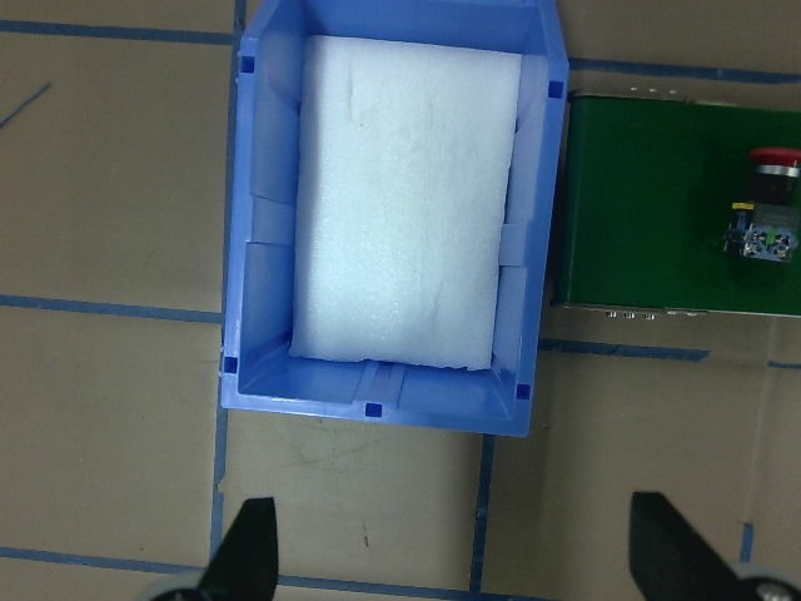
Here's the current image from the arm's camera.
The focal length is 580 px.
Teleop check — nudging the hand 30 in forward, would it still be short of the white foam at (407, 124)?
Nope.
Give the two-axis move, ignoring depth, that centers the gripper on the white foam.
0.5 in left / 6.5 in up.
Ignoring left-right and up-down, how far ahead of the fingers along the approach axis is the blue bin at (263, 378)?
9.9 in.
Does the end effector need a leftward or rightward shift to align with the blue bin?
Left.
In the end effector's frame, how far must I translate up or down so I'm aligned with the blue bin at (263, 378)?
1.0 in down.
